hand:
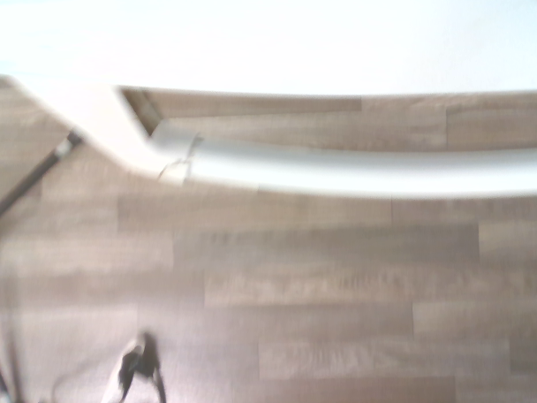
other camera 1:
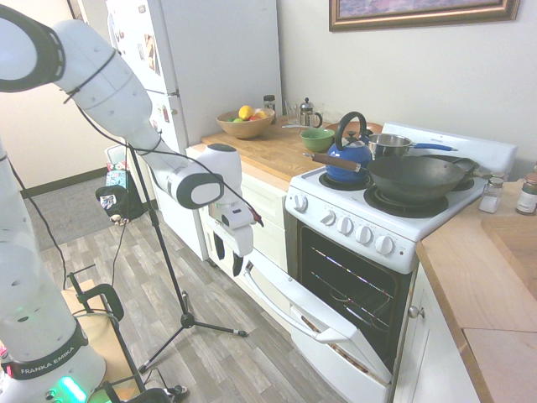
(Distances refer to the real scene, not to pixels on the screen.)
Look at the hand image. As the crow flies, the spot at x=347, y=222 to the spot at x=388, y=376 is 270 millimeters.
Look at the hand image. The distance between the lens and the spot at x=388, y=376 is 914 millimeters.
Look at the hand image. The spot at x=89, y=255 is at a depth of 938 millimeters.
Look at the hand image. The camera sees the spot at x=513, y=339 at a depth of 900 millimeters.
